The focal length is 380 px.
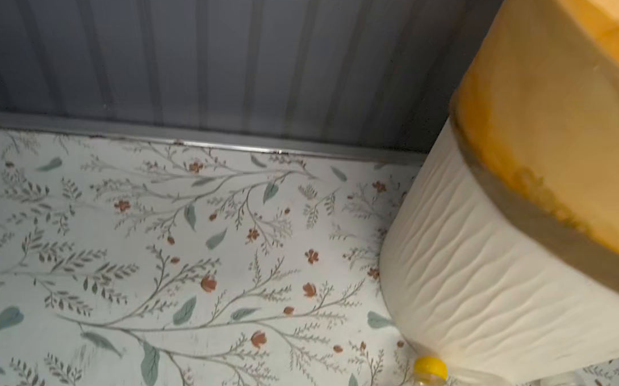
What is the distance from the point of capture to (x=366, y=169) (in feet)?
1.734

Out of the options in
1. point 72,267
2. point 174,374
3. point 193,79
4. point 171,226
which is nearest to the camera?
point 174,374

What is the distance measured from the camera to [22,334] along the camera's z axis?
1.058 feet

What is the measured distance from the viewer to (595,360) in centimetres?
28.3

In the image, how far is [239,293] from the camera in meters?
0.386

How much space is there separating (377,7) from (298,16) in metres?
0.086

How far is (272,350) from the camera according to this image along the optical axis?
359mm

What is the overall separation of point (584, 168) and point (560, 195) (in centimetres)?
2.0

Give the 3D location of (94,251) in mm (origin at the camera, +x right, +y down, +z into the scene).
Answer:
(-214, 57, 379)

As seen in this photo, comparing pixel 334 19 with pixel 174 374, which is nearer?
pixel 174 374

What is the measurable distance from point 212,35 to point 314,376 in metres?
0.352

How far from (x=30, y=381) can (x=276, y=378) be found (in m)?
0.203

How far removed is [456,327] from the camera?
0.323 meters

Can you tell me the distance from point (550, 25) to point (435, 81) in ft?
1.041

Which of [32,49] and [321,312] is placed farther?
[32,49]

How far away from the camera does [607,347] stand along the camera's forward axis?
0.255m

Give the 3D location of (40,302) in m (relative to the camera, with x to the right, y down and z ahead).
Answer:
(-0.243, 0.094, 0.341)

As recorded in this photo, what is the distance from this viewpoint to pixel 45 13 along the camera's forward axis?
0.405 metres

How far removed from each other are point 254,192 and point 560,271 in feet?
1.068

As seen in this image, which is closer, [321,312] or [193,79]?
[321,312]

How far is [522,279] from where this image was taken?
9.83 inches

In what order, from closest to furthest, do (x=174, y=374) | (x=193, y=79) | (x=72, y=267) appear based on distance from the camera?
(x=174, y=374), (x=72, y=267), (x=193, y=79)

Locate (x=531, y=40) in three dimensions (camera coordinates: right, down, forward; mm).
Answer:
(119, -75, 213)
